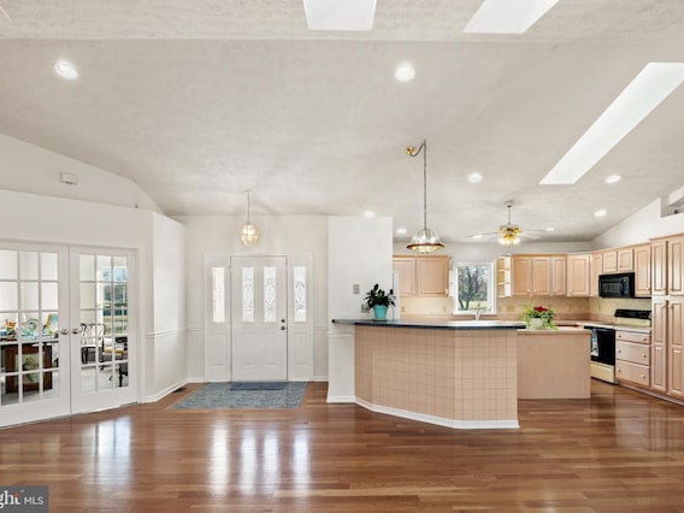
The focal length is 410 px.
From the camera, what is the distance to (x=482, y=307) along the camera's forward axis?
8.19m

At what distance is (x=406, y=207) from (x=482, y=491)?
14.3 ft

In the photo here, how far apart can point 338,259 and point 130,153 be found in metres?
2.87

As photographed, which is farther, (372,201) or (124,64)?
(372,201)

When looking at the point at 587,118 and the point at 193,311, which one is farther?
the point at 193,311

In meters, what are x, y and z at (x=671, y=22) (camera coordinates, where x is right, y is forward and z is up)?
(1.95, 2.41, 1.39)

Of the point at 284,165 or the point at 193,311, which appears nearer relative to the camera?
the point at 284,165

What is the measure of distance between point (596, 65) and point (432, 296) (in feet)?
16.8

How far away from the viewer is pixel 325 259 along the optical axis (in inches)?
270

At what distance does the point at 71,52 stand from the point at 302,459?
154 inches

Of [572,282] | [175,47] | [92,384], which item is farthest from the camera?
[572,282]

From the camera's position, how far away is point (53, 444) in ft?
13.2

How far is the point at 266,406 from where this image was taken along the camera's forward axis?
17.1 feet

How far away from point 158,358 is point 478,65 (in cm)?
532

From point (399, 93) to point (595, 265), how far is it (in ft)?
18.2

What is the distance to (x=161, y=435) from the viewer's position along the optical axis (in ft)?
14.0

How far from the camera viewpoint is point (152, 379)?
18.5 ft

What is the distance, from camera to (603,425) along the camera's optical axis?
174 inches

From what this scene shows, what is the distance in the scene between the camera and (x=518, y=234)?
19.8 feet

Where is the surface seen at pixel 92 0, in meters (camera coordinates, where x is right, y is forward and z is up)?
(-1.34, 2.25, 1.37)

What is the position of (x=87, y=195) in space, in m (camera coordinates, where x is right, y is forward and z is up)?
(-3.21, 5.30, 0.77)

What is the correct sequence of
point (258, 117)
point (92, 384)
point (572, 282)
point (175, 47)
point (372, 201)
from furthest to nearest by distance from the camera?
point (572, 282) > point (372, 201) > point (92, 384) > point (258, 117) > point (175, 47)

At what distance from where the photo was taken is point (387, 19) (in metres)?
2.42
